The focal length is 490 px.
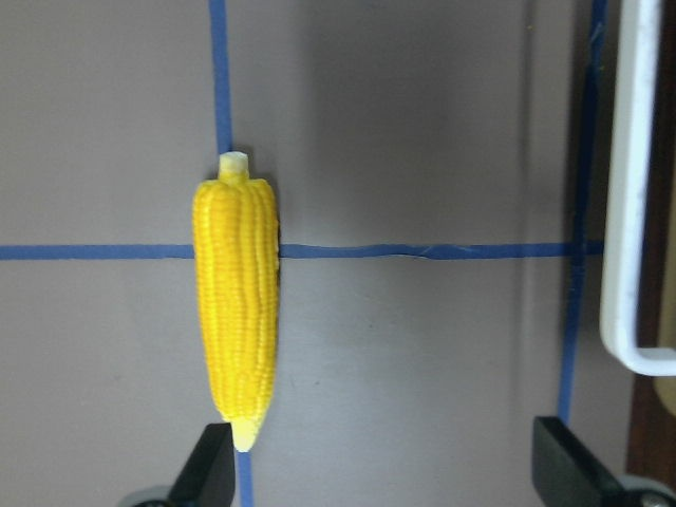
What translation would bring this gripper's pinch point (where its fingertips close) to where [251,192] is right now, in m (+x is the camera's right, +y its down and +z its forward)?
(-0.068, -0.095, 0.141)

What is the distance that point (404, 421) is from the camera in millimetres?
368

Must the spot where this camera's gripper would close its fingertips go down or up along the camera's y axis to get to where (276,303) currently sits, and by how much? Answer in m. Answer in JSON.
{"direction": "up", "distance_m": 0.025}

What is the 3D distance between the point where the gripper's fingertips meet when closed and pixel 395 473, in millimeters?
245

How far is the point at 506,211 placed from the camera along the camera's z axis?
338mm

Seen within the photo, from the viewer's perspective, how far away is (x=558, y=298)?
354 mm

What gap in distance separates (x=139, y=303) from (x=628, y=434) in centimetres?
38.1

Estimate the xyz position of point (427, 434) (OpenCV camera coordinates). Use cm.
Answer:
(6.4, 13.8, 37.1)

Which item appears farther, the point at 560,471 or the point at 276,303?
the point at 276,303

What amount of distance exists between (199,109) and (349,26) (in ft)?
0.356

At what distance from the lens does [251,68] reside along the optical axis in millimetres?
309

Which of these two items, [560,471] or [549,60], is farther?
[549,60]

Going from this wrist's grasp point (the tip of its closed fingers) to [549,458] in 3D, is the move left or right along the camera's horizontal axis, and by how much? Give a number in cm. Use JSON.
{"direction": "right", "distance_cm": 4.5}

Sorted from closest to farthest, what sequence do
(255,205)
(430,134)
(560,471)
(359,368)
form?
1. (560,471)
2. (255,205)
3. (430,134)
4. (359,368)

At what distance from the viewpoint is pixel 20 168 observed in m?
0.315

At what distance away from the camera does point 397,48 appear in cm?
31.2

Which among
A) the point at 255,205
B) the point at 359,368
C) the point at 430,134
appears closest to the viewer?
the point at 255,205

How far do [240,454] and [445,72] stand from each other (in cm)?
30.8

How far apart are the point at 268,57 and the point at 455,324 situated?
0.222m

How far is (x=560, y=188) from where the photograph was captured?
1.104 ft

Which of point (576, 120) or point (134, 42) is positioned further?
point (576, 120)

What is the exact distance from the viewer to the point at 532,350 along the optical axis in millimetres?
361

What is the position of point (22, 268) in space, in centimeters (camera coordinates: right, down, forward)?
(-21.6, 1.1, 32.9)

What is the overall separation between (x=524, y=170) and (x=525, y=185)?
0.033 feet

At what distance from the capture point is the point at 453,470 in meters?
0.378

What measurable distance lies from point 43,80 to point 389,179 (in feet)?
0.745

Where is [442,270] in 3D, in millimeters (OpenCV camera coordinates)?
(70, 13, 344)
